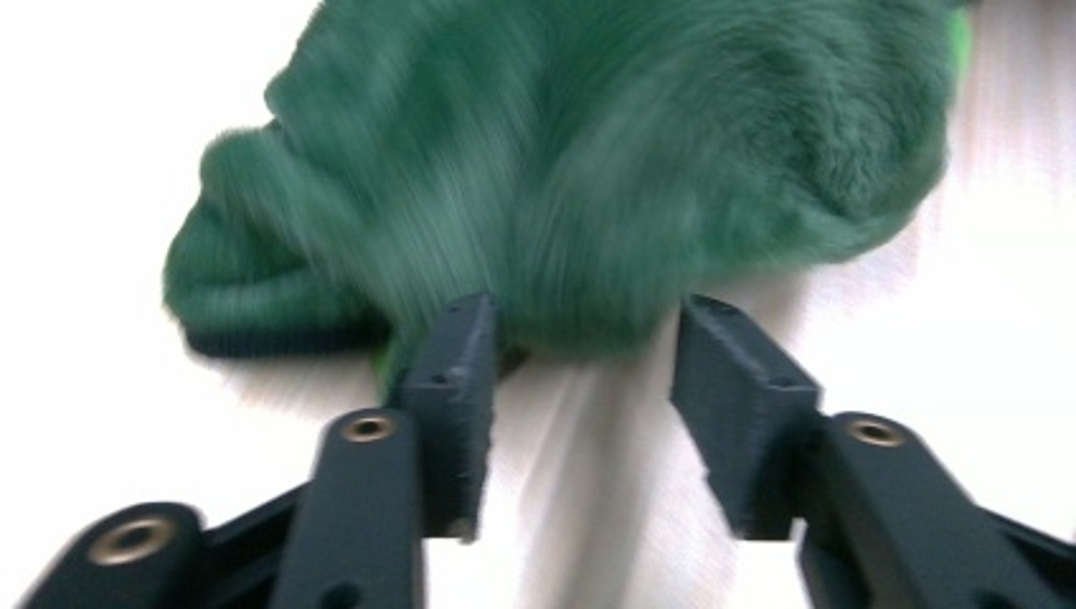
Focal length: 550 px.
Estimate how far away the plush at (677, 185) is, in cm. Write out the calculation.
True span ≈ 14.5 cm
Endpoints: (204, 185), (932, 185)
Span in the image = 932 - 204 = 728 px
Depth = focal length * true span / span in the image = 550 * 14.5 / 728 = 11.0 cm
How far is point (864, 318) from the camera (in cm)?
14.3
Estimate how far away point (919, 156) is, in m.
0.095
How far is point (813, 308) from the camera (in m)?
0.145
